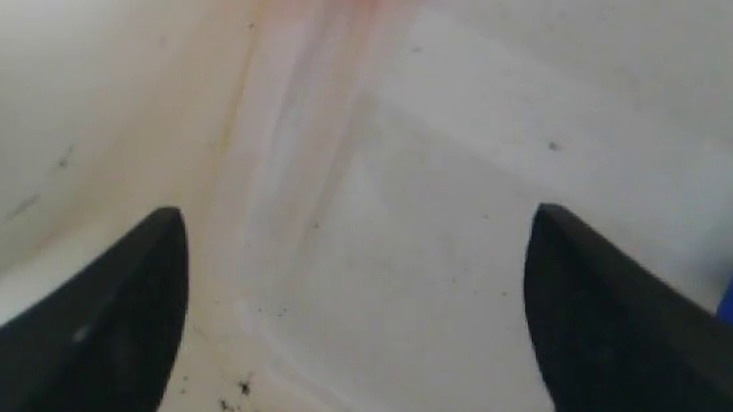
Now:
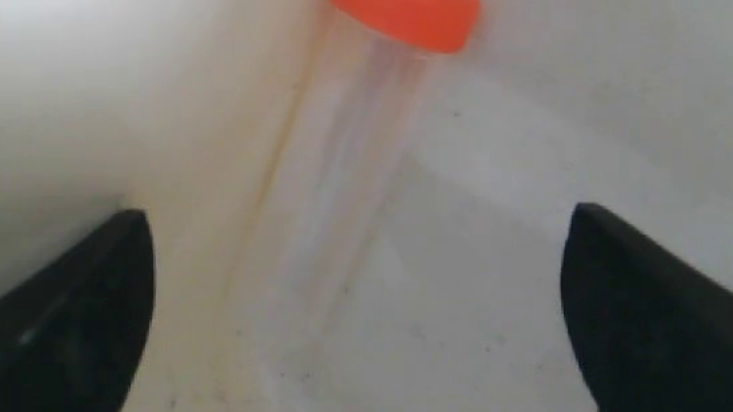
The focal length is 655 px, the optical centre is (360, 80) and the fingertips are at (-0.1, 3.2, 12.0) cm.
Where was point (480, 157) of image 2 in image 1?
[440, 92]
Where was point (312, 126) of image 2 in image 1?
[272, 65]
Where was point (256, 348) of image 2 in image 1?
[231, 286]
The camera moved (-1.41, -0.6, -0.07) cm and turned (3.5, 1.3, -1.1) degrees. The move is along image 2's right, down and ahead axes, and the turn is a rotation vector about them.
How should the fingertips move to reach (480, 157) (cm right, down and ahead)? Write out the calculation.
Same point in image 1: (440, 92)
Lens distortion: small
Without the rotation = (440, 92) rotated by (-3.5, -1.3, 1.1) degrees = (425, 133)
Shift in x = 425 - 480 = -55 px
Pixels from centre = 425 - 360 = 65 px
Depth = (focal length * move right - pixels from centre * move ahead) / shift = (655 * (-1.41) - 65 * (-0.07)) / (-55) = (-923.55 - (-4.55)) / (-55) = -919 / (-55) = 16.7 cm
Right of the camera = (x - centre x) * depth / focal length = (480 - 360) * 16.7 / 655 = 3.1 cm
Down from the camera = (y - centre y) * depth / focal length = (157 - 80) * 16.7 / 655 = 2.0 cm
Offset = (right, down, depth) - fingertips = (3.1, 2.0, 16.7) - (-0.1, 3.2, 12.0) = (3.2, -1.2, 4.7) cm
Between the fingers? no
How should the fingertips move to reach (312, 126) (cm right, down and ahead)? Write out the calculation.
Same point in image 1: (272, 65)
Lens distortion: small
Without the rotation = (272, 65) rotated by (-3.5, -1.3, 1.1) degrees = (257, 103)
Shift in x = 257 - 312 = -55 px
Pixels from centre = 257 - 360 = -103 px
Depth = (focal length * move right - pixels from centre * move ahead) / shift = (655 * (-1.41) - (-103) * (-0.07)) / (-55) = (-923.55 - 7.21) / (-55) = -930.76 / (-55) = 16.9 cm
Right of the camera = (x - centre x) * depth / focal length = (312 - 360) * 16.9 / 655 = -1.2 cm
Down from the camera = (y - centre y) * depth / focal length = (126 - 80) * 16.9 / 655 = 1.2 cm
Offset = (right, down, depth) - fingertips = (-1.2, 1.2, 16.9) - (-0.1, 3.2, 12.0) = (-1.1, -2.0, 4.9) cm
Between the fingers? no
